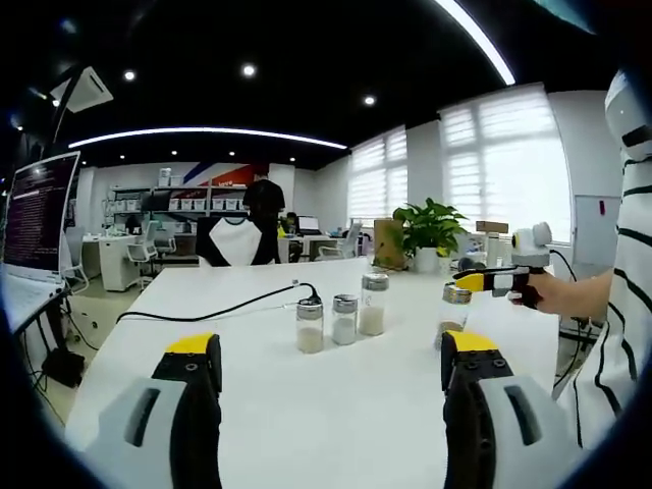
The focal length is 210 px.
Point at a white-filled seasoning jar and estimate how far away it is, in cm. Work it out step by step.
Pixel: (309, 308)
Edges: (296, 325), (323, 325)
Apparent size = 323 - 296 = 27 px
Actual size ~ 4.4 cm
Distance from the camera = focal length * actual size / apparent size = 210 * 4.4 / 27 = 34.2 cm
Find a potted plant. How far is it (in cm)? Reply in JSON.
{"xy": [431, 226], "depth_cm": 90.7}
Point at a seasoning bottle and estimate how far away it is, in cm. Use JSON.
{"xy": [374, 282], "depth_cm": 39.4}
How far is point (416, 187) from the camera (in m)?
2.892
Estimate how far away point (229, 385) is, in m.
0.221
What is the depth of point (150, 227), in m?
2.168
